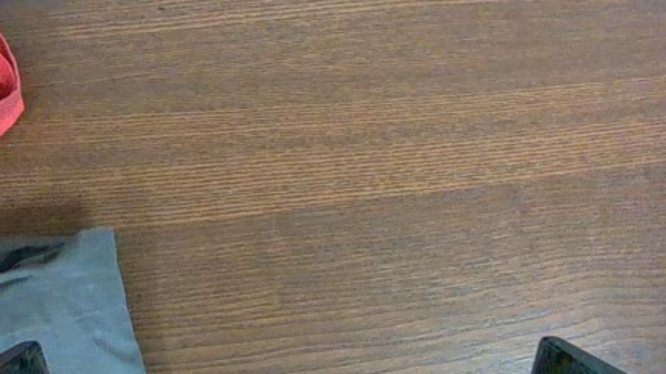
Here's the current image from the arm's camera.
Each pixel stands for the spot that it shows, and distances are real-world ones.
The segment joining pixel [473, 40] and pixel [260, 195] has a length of 6.9 in.
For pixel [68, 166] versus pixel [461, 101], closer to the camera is pixel [68, 166].
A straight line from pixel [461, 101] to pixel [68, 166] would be 9.5 in long.
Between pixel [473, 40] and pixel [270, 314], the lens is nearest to pixel [270, 314].
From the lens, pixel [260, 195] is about 11.4 in away.
